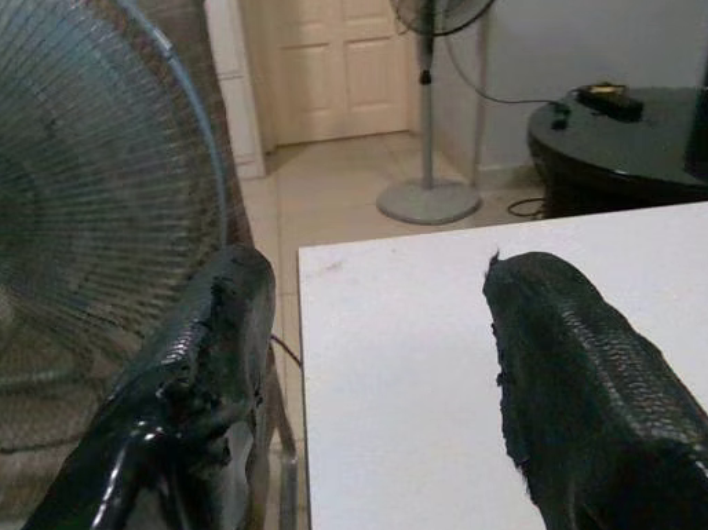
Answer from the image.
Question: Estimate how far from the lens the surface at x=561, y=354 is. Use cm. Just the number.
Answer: 7.1

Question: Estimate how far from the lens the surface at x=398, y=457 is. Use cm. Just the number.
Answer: 26.9

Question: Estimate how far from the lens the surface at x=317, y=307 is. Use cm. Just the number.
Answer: 37.7

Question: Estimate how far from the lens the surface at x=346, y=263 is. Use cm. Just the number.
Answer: 41.9

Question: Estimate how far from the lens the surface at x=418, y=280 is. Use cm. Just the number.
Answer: 39.5

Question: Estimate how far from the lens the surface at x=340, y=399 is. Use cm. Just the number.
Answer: 30.6

